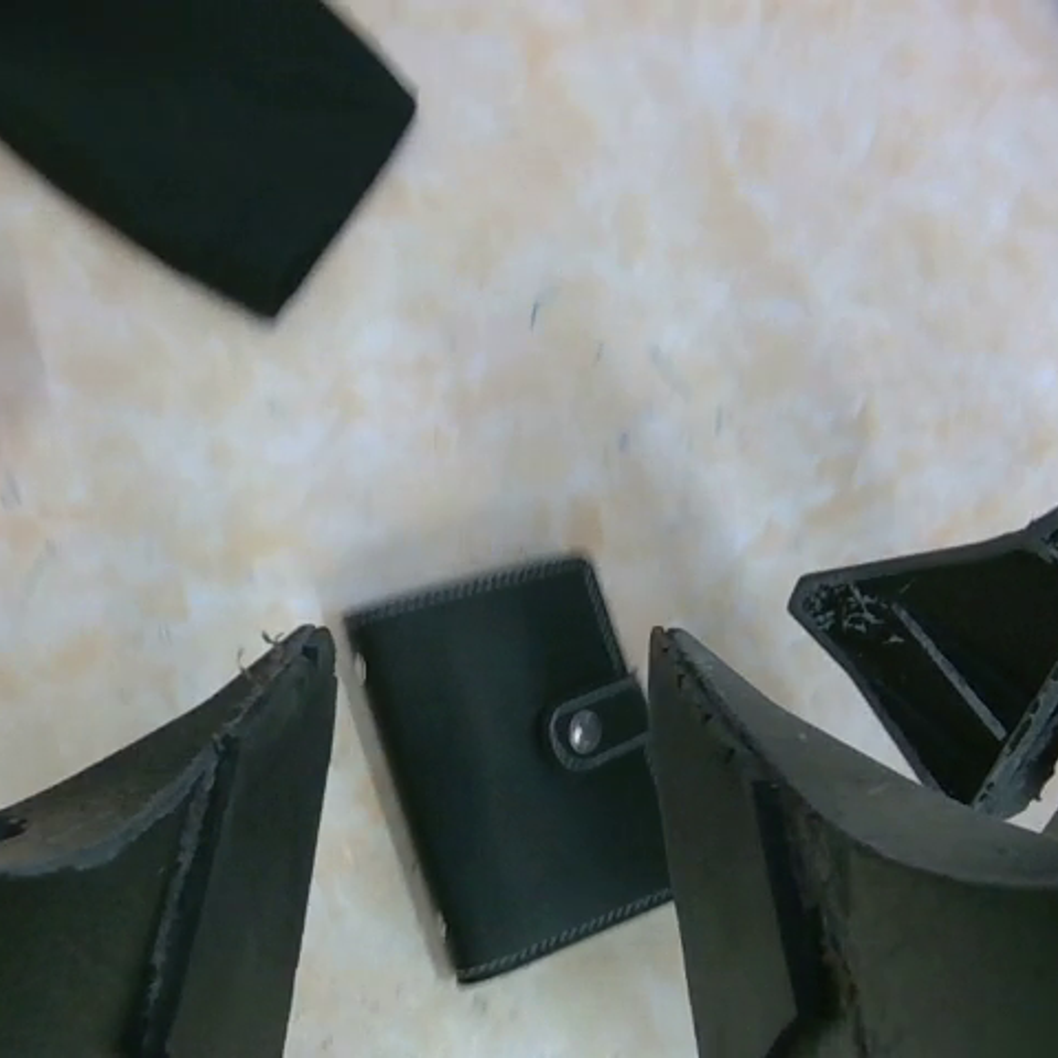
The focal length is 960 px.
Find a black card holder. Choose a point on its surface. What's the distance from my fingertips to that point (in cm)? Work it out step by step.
Where the fingertips would meet: pixel (489, 653), depth ≈ 14.9 cm
Black card holder: pixel (510, 710), depth ≈ 27.2 cm
Ahead = object depth − fingertip depth = 27.2 − 14.9 = 12.3 cm
Right of the fingertips ≈ 0.6 cm
Down from the fingertips ≈ 3.3 cm
Total distance = √(ahead² + right² + down²) = √(12.3² + 0.6² + 3.3²) = 12.7 cm
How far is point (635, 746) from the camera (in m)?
0.281
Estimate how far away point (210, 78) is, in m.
0.311
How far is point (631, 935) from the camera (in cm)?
28.0
